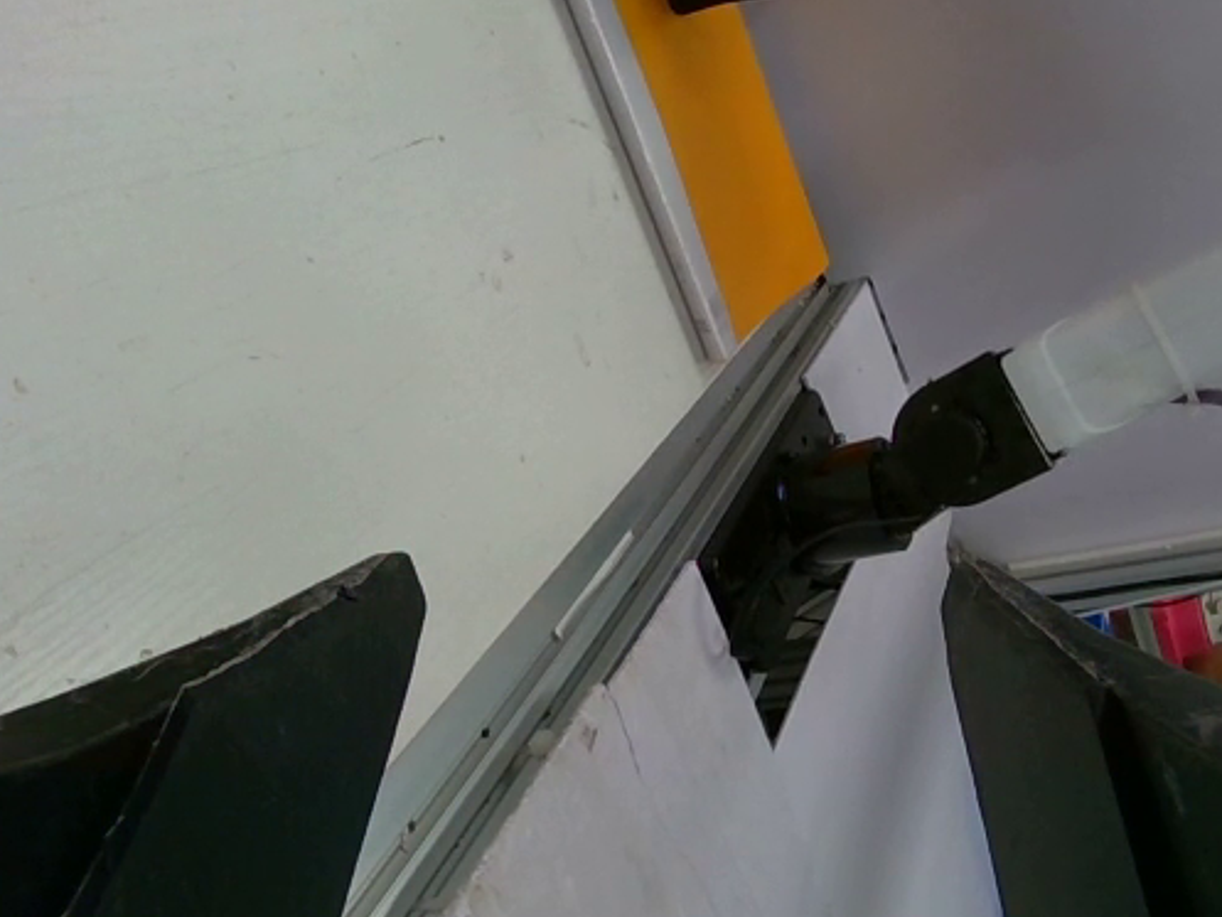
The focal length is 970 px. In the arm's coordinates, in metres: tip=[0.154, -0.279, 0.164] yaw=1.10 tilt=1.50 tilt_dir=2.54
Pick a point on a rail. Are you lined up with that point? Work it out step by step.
Rail: at (660, 522)
Going straight down, the gripper lands at: (112, 715)
Error right in the image ≈ 0.209 m
Error up in the image ≈ 0.143 m
Image right, in the arm's axes = (cos(yaw), sin(yaw)) = (cos(1.10), sin(1.10)) = (0.454, 0.891)
Image up, in the arm's axes = (-sin(yaw), cos(yaw)) = (-0.891, 0.454)
Move = error right × image right + error up × image up = 0.209 × (0.454, 0.891) + 0.143 × (-0.891, 0.454) = (-0.033, 0.251) m
Goal = tip + move = (0.154, -0.279) + (-0.033, 0.251) = (0.121, -0.028) m
Distance to move = √((-0.033)² + 0.251²) = 0.253 m
Lined up (within 0.02 m)? 0.253 ≥ 0.02, so no
